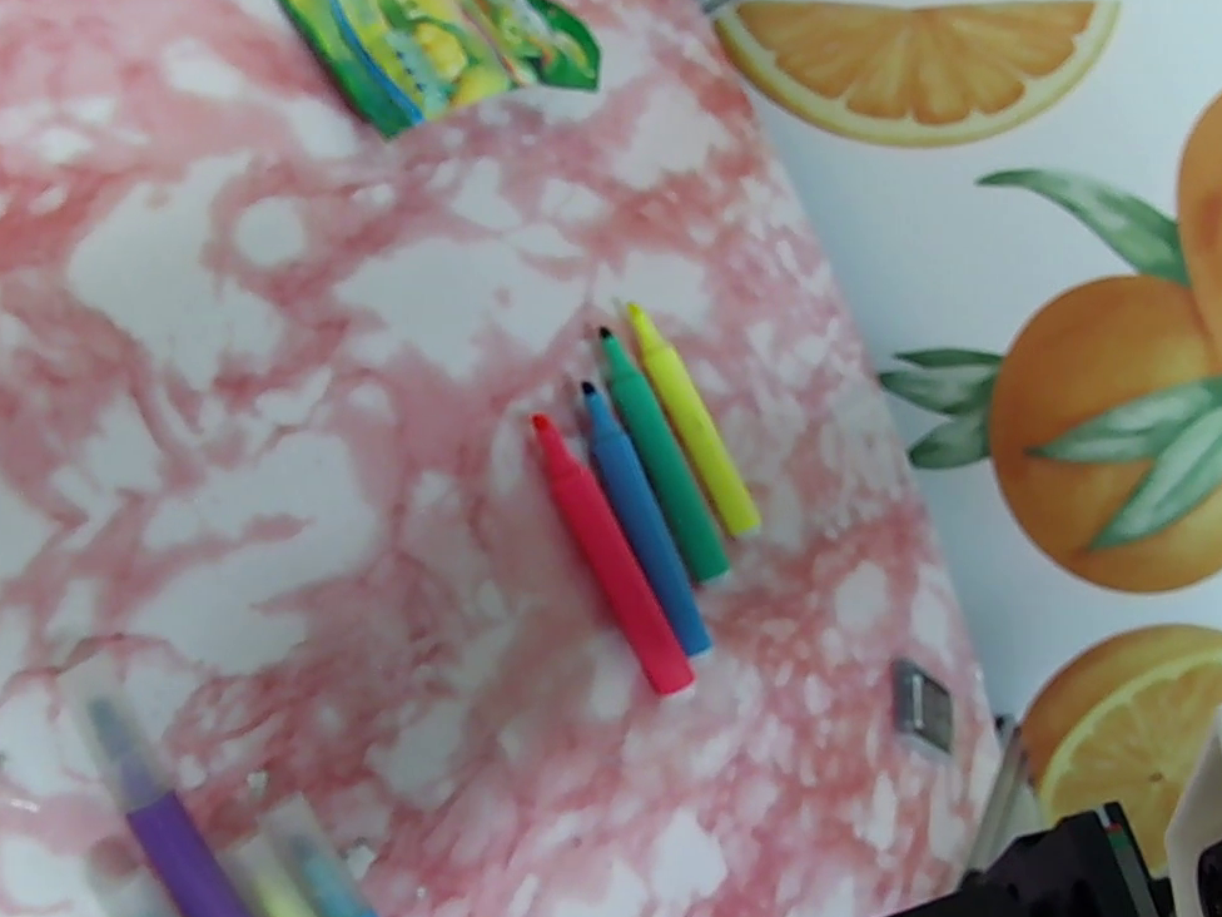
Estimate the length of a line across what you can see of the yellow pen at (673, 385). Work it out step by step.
Real size ~ 11.7 cm
Edges: (633, 304), (748, 533)
Size in pixels = sqrt((748 - 633)**2 + (533 - 304)**2) = 256 px
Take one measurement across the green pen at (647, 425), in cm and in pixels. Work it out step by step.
Real size ~ 11.7 cm
Edges: (604, 327), (715, 578)
Size in pixels = sqrt((715 - 604)**2 + (578 - 327)**2) = 274 px
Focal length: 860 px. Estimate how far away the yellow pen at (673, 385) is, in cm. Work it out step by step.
Depth = focal length * real size / size in pixels = 860 * 11.7 / 256 = 39.3 cm
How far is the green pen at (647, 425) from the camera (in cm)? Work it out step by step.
Depth = focal length * real size / size in pixels = 860 * 11.7 / 274 = 36.7 cm
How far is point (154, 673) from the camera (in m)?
0.184
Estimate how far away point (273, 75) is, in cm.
24.9
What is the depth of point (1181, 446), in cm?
57.4
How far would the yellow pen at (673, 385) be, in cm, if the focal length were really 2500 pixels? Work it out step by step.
Depth = focal length * real size / size in pixels = 2500 * 11.7 / 256 = 114.3 cm
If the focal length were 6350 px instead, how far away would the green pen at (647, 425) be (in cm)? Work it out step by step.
Depth = focal length * real size / size in pixels = 6350 * 11.7 / 274 = 271.1 cm
